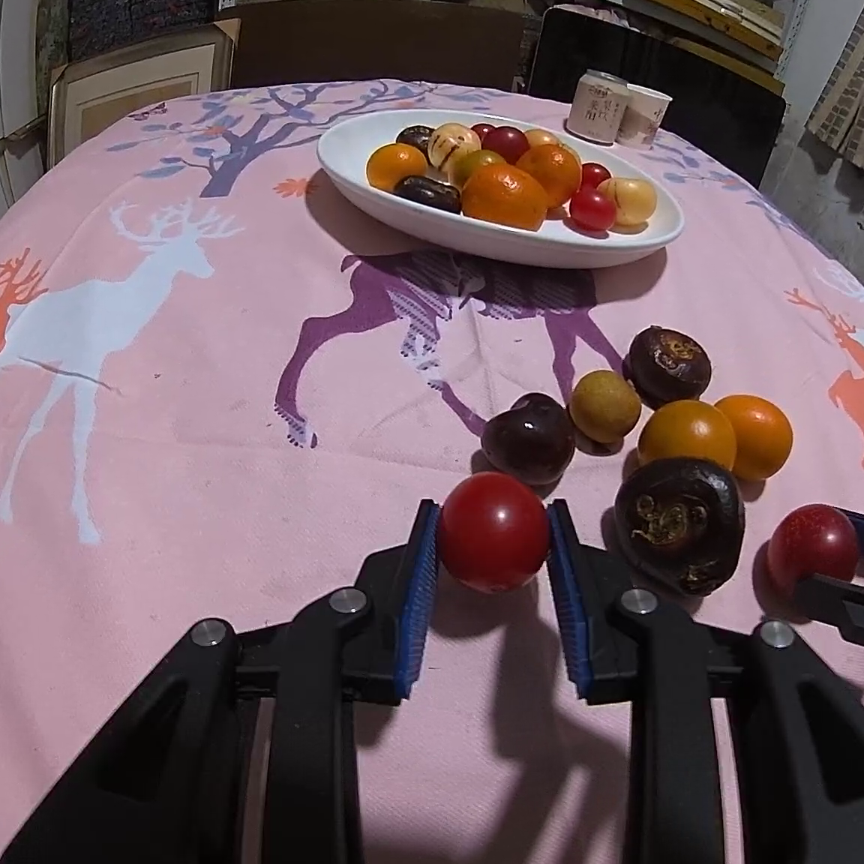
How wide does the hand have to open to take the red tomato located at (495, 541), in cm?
2.7cm.
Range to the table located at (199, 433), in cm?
14.1cm.
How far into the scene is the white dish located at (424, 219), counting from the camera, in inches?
8.0in.
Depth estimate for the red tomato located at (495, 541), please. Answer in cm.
10.3cm.
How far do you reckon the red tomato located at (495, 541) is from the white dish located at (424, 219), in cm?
15.8cm.
